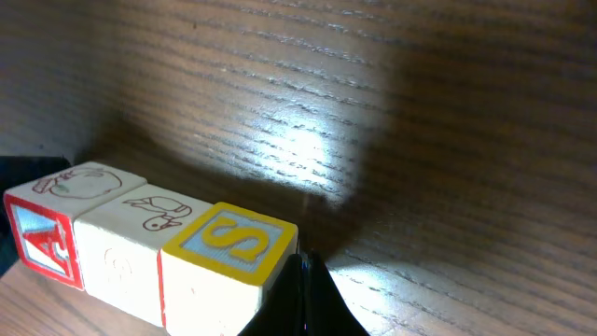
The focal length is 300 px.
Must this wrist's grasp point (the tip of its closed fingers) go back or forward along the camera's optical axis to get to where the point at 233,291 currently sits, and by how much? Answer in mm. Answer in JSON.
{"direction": "back", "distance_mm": 17}

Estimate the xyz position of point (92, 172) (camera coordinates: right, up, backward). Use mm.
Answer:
(-76, -2, -112)

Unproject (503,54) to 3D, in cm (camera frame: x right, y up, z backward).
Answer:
(4.5, 2.4, -6.5)

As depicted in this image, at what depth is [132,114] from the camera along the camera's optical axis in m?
0.104

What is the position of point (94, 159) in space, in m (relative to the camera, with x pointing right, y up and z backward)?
(-0.079, 0.003, -0.118)

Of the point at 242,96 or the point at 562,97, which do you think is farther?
the point at 242,96

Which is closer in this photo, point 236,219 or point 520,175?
point 520,175

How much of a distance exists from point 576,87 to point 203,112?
0.093m

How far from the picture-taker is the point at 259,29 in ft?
0.264

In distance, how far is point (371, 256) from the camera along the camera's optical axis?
0.300 ft

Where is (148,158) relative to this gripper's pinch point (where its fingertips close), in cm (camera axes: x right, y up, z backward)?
(-5.3, 3.8, -1.4)

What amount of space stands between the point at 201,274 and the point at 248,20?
0.069 m

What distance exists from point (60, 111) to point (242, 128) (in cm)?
7.9

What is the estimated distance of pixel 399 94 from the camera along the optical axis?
0.074 metres

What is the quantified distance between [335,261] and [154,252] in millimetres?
54

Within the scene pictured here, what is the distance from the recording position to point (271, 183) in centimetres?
9.5

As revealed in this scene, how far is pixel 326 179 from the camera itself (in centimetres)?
8.8

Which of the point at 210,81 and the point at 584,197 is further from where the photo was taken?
the point at 210,81

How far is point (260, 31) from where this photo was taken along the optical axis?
3.17 inches

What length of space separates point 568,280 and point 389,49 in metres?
0.073

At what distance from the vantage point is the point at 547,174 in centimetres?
6.9

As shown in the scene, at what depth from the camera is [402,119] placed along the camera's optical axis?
7.6 centimetres

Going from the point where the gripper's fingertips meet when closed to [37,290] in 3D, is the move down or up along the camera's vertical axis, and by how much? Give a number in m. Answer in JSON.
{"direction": "down", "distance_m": 0.036}

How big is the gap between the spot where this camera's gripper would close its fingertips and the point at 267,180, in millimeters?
32

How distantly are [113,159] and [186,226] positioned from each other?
4.7cm
